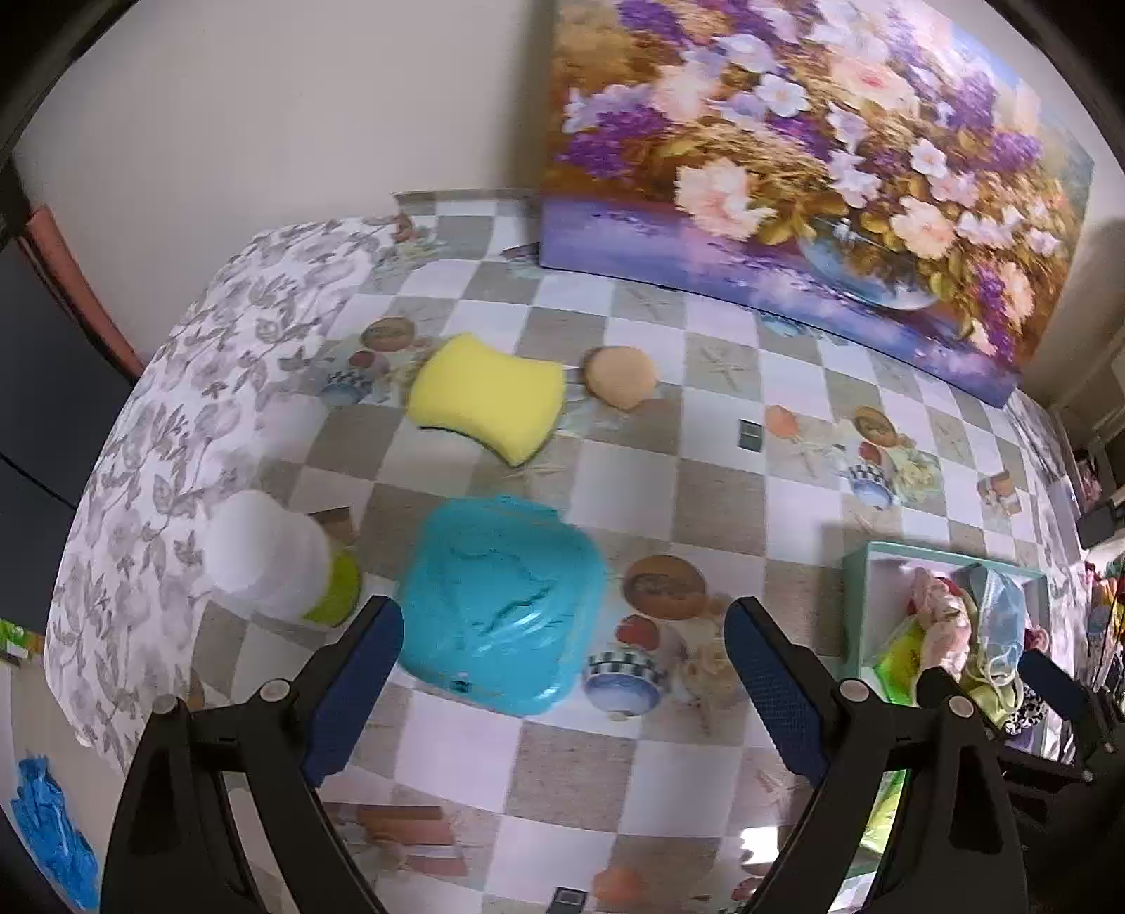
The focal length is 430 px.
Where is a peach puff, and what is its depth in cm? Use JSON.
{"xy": [621, 377], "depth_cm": 29.9}
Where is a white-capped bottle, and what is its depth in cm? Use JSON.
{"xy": [271, 560], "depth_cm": 15.3}
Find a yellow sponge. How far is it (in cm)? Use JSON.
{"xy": [489, 398], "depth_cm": 27.2}
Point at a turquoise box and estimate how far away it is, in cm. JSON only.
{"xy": [503, 605], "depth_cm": 16.0}
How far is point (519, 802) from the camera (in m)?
0.19
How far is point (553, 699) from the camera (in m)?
0.15
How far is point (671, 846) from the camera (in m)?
0.18
